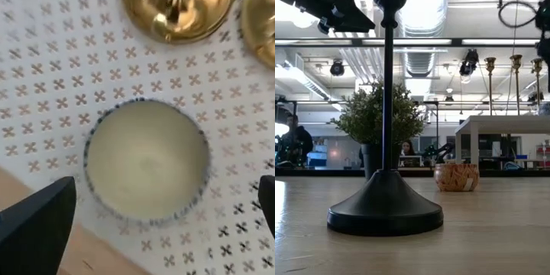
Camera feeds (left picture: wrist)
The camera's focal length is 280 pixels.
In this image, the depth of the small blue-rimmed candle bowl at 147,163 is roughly 5 inches.
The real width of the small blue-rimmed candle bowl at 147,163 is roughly 2 inches.
